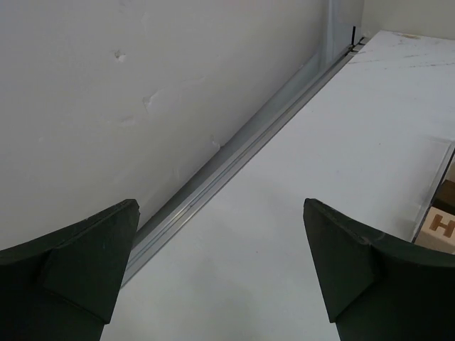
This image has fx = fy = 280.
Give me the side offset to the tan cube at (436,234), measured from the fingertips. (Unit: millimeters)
Approximately 180 millimeters right.
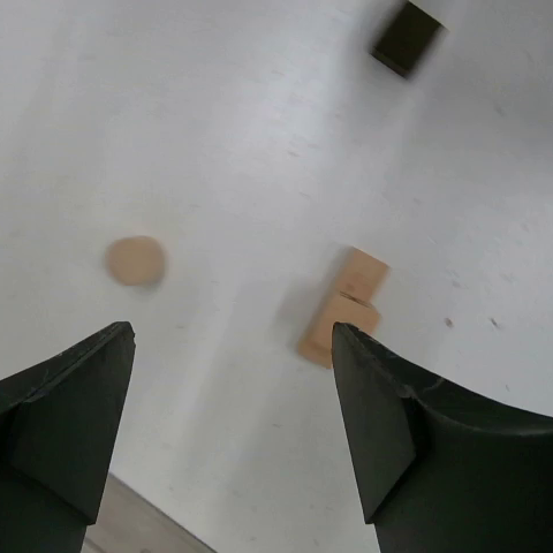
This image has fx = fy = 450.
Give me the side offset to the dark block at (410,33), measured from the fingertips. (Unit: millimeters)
Approximately 97 millimeters right.
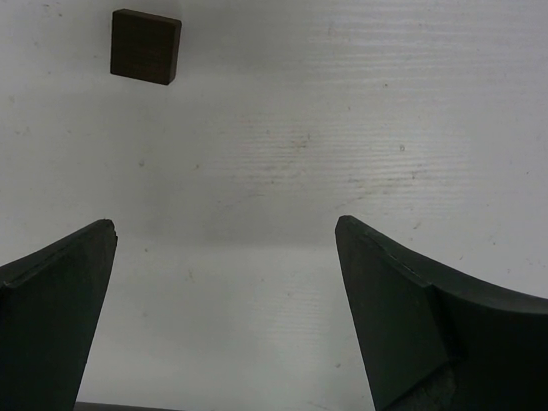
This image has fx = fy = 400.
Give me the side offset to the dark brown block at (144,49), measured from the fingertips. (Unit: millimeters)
Approximately 39 millimeters left.
